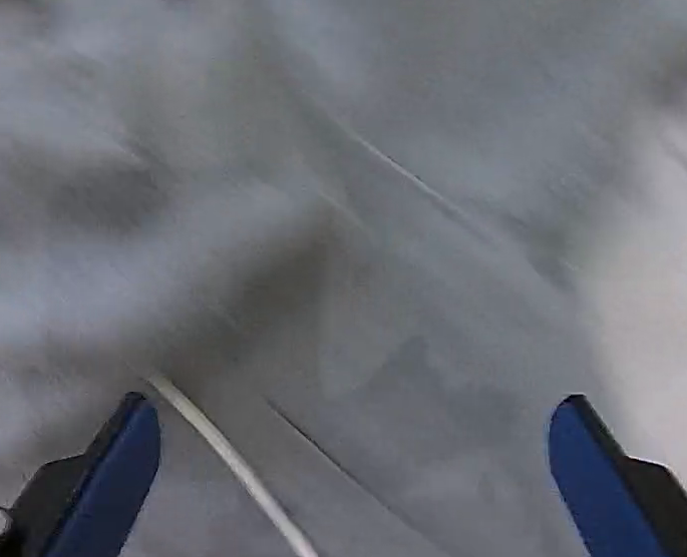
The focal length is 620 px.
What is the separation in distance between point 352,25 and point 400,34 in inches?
0.88

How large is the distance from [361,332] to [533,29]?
160mm

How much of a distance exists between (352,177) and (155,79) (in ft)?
0.346

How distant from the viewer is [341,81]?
266 mm

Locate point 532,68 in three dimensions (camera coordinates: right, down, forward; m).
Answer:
(0.087, -0.095, 0.262)

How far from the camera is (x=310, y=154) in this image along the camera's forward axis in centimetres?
26.5

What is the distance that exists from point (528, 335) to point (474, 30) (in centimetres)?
14.1

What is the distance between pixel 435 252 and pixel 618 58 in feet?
0.420

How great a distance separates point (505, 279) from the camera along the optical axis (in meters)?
0.269

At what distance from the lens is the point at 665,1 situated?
24.9 cm

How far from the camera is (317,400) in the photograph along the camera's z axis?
0.879 feet

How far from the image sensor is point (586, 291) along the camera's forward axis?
0.268m

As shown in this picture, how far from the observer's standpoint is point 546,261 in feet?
0.883

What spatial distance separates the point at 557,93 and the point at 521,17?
39mm

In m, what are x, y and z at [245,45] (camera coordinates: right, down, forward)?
(-0.045, -0.107, 0.269)

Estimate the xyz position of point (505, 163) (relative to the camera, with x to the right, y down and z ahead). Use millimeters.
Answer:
(73, -51, 267)

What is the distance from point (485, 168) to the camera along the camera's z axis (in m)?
0.268

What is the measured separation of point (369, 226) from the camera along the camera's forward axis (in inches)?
10.52
